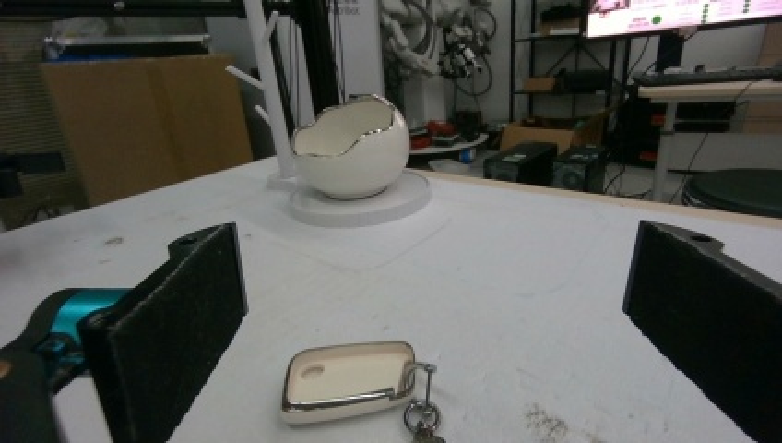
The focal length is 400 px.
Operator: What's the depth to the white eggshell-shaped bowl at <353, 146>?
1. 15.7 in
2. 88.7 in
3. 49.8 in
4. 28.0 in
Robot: 1.
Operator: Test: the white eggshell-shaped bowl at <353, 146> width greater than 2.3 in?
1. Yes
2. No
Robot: 1.
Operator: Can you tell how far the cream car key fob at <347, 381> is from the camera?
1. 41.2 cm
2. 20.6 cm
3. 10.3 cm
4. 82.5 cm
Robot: 2.
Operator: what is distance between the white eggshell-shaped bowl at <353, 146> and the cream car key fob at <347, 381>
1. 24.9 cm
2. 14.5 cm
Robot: 1.
